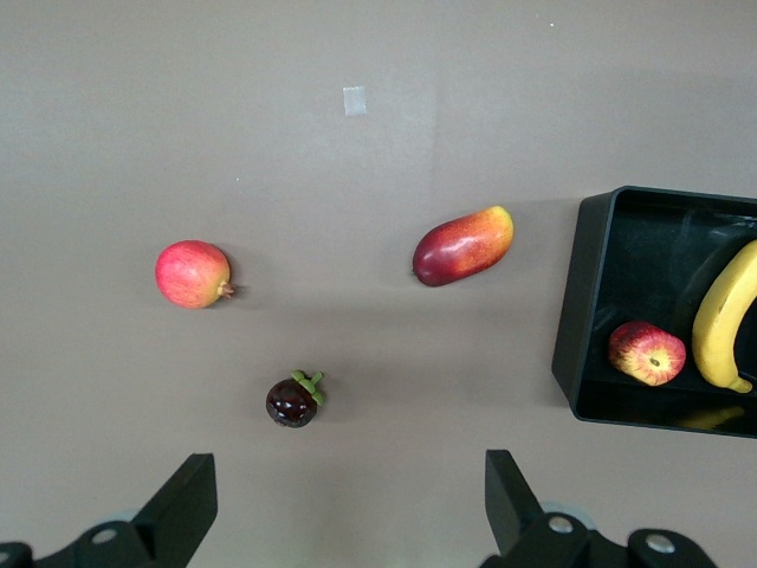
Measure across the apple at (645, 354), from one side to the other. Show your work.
Real size ~ 6.1 cm
Edges: (633, 377), (659, 328)
Size in the image = sqrt((659 - 633)**2 + (377 - 328)**2) = 55 px
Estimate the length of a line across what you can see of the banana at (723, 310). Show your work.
Real size ~ 14.4 cm
Edges: (719, 386), (727, 264)
Size in the image = sqrt((727 - 719)**2 + (386 - 264)**2) = 122 px
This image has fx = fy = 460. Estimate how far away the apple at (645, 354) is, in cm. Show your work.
Depth = focal length * real size / size in the image = 460 * 6.1 / 55 = 51.0 cm
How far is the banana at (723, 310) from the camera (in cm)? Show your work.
Depth = focal length * real size / size in the image = 460 * 14.4 / 122 = 54.3 cm
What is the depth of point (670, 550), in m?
0.093
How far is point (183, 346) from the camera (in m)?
0.579
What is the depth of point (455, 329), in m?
0.562
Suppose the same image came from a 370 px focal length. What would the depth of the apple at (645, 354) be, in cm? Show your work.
Depth = focal length * real size / size in the image = 370 * 6.1 / 55 = 41.0 cm
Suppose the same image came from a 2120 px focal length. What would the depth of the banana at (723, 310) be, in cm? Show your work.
Depth = focal length * real size / size in the image = 2120 * 14.4 / 122 = 250.2 cm
